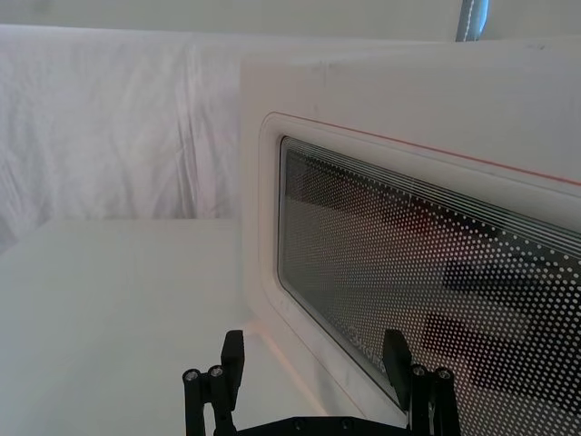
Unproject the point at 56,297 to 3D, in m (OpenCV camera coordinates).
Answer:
(-0.276, 0.092, 0.416)

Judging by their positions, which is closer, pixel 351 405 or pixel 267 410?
pixel 351 405

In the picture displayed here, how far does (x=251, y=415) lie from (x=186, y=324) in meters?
0.134

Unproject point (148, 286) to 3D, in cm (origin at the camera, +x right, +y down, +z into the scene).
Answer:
(-17.8, 8.4, 44.2)

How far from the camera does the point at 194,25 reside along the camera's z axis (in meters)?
0.823

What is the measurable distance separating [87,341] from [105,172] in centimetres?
39.6

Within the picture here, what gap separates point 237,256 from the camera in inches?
20.22

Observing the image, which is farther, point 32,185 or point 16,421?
point 32,185

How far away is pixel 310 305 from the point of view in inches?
10.97

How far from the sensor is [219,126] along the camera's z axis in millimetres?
649

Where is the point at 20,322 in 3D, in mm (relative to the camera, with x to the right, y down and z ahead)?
(-285, 109, 372)

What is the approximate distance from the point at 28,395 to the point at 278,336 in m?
0.209

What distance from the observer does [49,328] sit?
366 millimetres

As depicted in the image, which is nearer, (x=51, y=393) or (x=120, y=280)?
(x=51, y=393)

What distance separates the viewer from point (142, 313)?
0.393 meters

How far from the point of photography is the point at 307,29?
844 mm

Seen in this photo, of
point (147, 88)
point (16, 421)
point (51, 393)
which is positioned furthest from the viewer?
point (147, 88)

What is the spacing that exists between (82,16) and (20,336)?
73.6cm

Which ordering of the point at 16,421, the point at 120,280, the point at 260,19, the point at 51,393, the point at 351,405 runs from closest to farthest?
the point at 351,405 < the point at 16,421 < the point at 51,393 < the point at 120,280 < the point at 260,19

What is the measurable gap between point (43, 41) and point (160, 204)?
12.68 inches

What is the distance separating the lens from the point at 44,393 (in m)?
0.293

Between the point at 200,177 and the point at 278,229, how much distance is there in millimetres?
419

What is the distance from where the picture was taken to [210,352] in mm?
339
